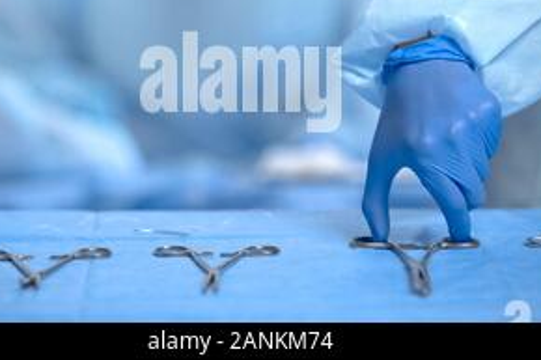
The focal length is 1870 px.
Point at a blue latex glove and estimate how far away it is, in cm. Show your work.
Location: (433, 133)
Edge pixels: (385, 239), (443, 38)
Size in the image = √((443 − 385)² + (239 − 38)²) = 209 px
Real size ≈ 17.0 cm
Distance = focal length × real size / size in the image = 1870 × 17.0 / 209 = 152.1 cm
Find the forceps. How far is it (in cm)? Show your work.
Location: (413, 263)
Edge pixels: (349, 245), (476, 247)
Size in the image = √((476 − 349)² + (247 − 245)²) = 127 px
Real size ≈ 9.9 cm
Distance = focal length × real size / size in the image = 1870 × 9.9 / 127 = 145.8 cm
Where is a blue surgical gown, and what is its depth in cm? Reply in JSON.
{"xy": [152, 2], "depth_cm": 338.1}
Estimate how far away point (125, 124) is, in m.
3.386
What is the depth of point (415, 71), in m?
1.542
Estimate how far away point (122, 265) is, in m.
1.505
